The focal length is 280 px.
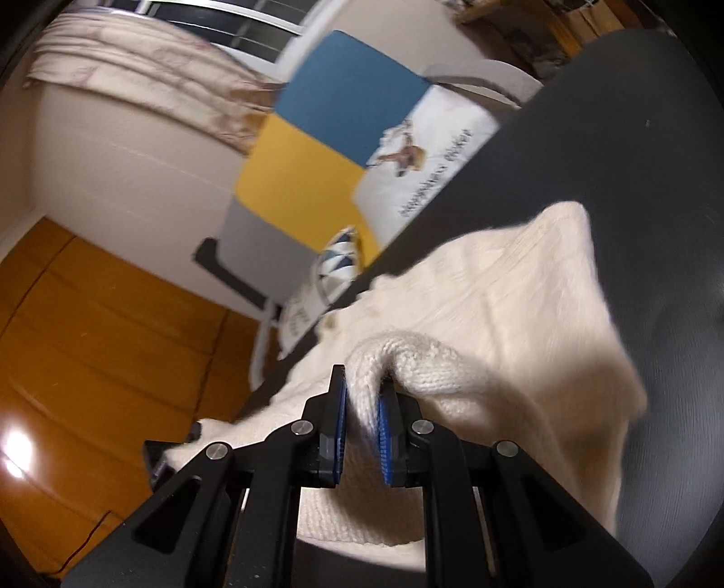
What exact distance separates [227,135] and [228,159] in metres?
0.167

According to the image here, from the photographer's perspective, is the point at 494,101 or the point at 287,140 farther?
the point at 287,140

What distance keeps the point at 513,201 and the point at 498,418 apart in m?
0.173

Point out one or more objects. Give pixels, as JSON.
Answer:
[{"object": "cream sweater", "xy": [497, 307]}]

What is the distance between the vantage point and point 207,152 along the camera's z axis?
1017mm

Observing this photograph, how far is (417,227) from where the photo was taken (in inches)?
12.48

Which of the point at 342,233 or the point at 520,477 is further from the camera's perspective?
the point at 342,233

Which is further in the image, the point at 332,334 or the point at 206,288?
the point at 206,288

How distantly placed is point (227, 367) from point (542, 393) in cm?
160.8

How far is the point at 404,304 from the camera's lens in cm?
26.6

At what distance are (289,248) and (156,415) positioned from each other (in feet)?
3.500

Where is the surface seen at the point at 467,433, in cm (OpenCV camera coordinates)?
(4.6, 5.6, 10.2)

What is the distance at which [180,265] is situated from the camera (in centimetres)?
144.2

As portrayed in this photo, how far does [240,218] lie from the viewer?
104.2 centimetres

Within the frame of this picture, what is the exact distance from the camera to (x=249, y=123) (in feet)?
2.874

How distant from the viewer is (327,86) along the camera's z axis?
2.281 feet

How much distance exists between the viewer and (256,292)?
1330 millimetres

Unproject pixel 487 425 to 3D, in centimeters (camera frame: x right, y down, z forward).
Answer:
(5.6, 5.4, 10.3)
